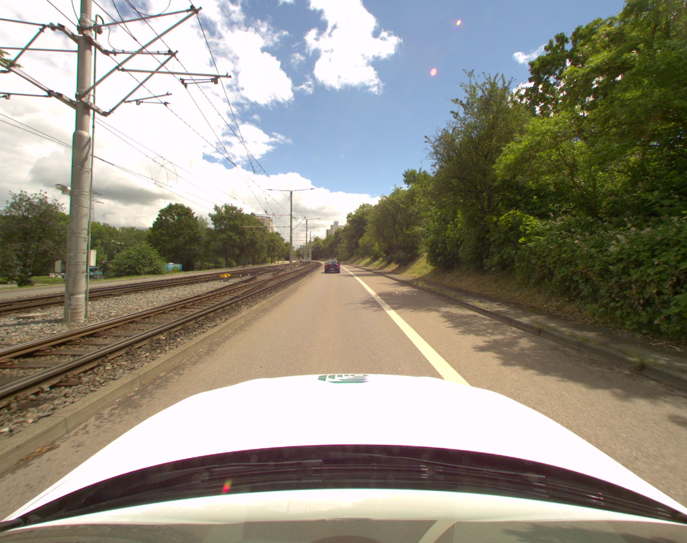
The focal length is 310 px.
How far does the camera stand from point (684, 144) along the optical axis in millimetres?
6563

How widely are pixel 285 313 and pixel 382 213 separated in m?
22.6

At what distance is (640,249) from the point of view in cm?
560

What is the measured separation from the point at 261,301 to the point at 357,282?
34.0 feet

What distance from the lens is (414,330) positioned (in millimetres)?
6736

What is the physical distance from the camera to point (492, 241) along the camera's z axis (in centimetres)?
1339

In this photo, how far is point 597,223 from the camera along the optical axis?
813 cm

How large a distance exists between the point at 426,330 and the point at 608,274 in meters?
3.75

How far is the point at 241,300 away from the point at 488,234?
9425 millimetres

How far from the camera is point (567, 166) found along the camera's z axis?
816 cm

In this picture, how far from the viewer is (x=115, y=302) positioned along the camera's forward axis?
35.3 ft

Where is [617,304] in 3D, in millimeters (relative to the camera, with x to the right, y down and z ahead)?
(5129, 592, 5909)

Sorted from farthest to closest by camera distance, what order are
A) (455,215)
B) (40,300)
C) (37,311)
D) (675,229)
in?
(455,215)
(40,300)
(37,311)
(675,229)

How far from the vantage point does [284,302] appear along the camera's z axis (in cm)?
1107

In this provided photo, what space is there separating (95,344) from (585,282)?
10186 millimetres

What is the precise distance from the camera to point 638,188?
7074mm

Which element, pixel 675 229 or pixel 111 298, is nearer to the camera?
pixel 675 229

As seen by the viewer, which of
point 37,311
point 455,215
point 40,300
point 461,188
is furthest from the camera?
point 455,215

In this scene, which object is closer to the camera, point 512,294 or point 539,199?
point 512,294

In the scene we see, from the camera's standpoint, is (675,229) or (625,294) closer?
(675,229)

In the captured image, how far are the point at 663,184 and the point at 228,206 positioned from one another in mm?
51701

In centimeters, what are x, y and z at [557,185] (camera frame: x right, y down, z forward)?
(629, -250, 908)

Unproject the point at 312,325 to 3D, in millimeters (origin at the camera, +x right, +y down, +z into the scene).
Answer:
(-735, 1225, 7251)
